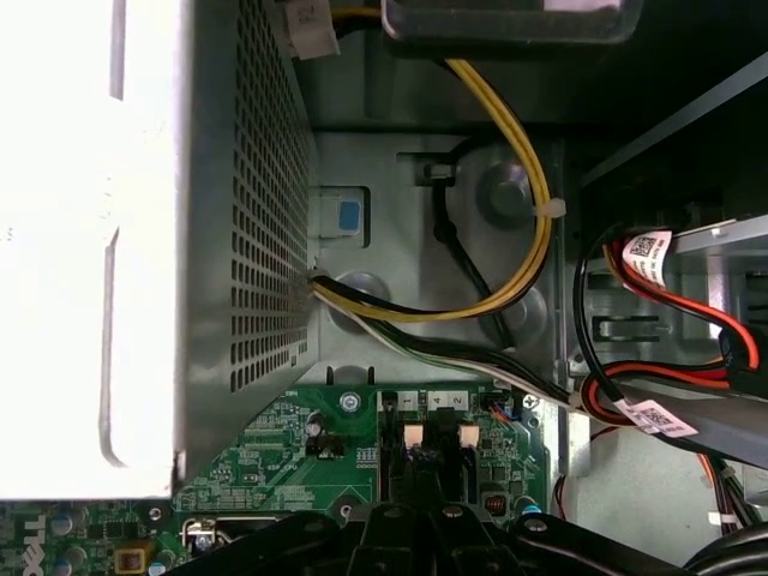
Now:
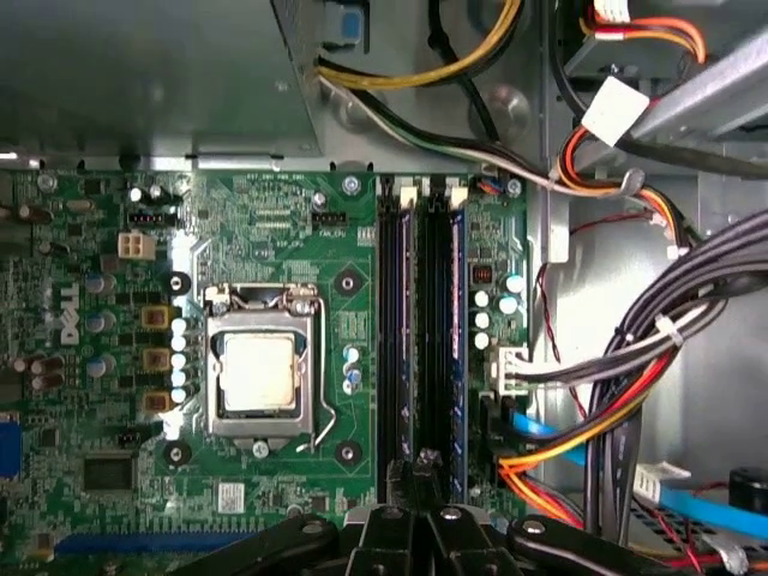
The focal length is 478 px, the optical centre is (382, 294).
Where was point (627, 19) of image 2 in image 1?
[661, 283]
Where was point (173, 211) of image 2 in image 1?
hidden
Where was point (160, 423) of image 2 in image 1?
out of view
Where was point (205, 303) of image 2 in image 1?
[188, 538]
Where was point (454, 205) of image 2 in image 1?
[463, 444]
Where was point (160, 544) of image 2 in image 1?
out of view
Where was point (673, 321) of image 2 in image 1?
out of view
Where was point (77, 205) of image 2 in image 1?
hidden
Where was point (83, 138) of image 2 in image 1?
hidden
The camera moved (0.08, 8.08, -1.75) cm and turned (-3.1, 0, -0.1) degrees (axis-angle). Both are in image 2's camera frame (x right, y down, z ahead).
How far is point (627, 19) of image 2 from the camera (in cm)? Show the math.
In image 1: (661, 283)
Lens distortion: small
Corrected for the turn = (661, 283) rotated by (3.1, 0, 0.1) degrees = (662, 258)
Shift in y = 258 - 19 = 239 px
Pixels from centre = 258 - 294 = -36 px
Depth = (focal length · move down - pixels from centre · move ahead) / shift = (478 · 8.08 - (-36) · (-1.75)) / 239 = (3862.24 - 63) / 239 = 3799.24 / 239 = 15.9 cm
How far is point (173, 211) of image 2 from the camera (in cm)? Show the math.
In image 1: hidden, so can't triangulate
Depth ≈ 20.8 cm
